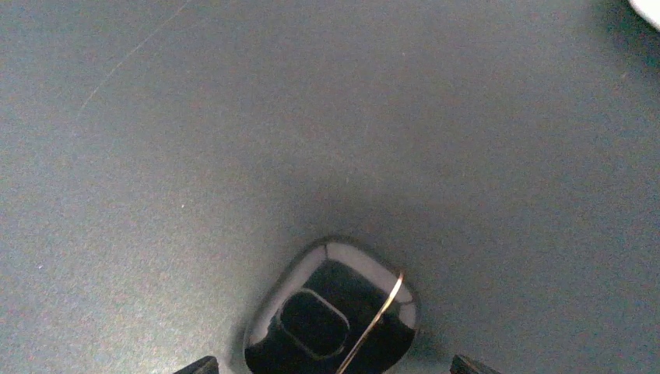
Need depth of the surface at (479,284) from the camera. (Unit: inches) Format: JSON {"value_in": 4.6}
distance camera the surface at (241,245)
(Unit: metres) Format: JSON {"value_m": 0.122}
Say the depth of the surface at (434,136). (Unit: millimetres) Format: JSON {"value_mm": 125}
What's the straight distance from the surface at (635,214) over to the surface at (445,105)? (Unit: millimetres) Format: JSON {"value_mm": 77}
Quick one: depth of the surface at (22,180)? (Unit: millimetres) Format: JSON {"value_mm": 129}
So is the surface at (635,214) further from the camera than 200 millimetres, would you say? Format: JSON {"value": false}
